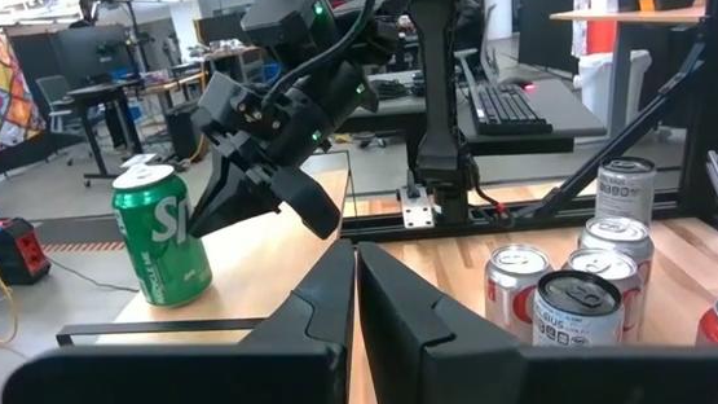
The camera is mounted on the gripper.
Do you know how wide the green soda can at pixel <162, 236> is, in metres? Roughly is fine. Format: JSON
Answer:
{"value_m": 0.05}
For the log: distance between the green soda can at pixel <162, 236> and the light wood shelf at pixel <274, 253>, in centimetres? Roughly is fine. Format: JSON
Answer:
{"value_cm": 13}
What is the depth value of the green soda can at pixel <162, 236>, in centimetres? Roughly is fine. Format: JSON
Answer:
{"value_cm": 36}
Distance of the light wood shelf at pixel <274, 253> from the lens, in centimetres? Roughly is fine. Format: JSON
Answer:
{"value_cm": 46}
